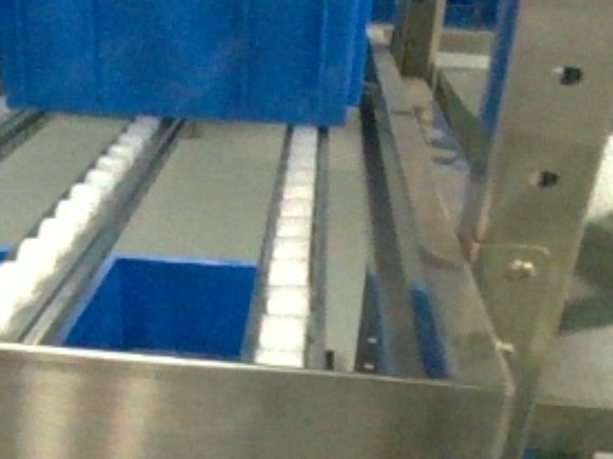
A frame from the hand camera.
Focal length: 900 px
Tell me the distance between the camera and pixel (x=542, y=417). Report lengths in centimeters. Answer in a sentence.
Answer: The depth is 56.0 centimetres.
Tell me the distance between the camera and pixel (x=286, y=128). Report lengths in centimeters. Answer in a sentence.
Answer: The depth is 82.9 centimetres.
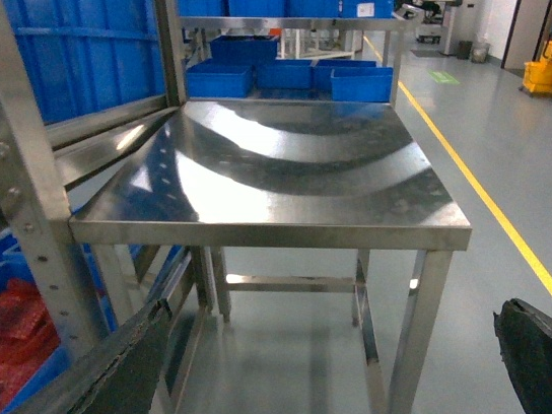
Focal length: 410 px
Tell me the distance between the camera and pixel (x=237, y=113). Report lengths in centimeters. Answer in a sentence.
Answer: The depth is 102.4 centimetres.
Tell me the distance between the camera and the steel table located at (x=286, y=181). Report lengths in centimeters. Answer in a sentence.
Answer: The depth is 67.1 centimetres.
